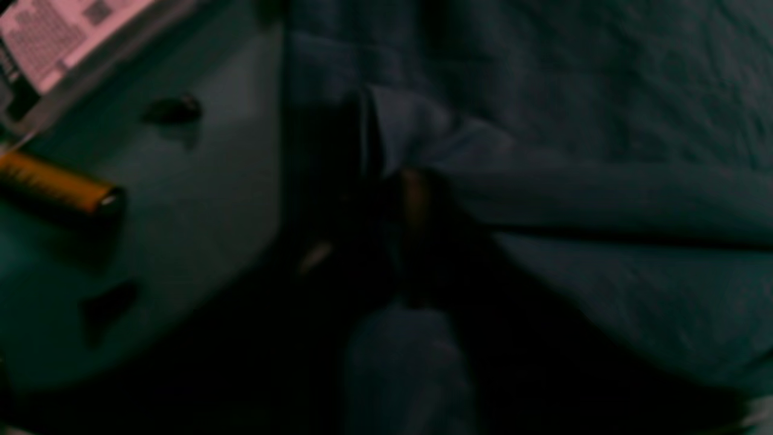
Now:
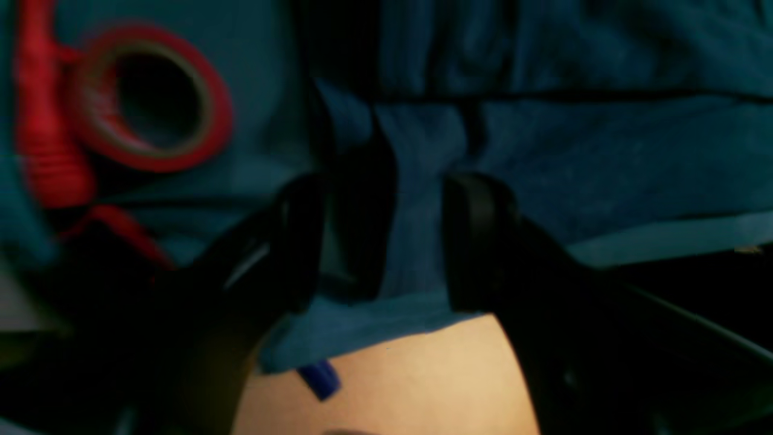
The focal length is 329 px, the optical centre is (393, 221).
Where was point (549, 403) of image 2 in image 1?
on the gripper
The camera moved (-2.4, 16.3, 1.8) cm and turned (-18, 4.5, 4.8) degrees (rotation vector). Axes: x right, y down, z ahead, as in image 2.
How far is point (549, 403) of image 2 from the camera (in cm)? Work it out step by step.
Match in image 1: it moves with the camera, so can't triangulate
Estimated depth ~ 7.1 cm
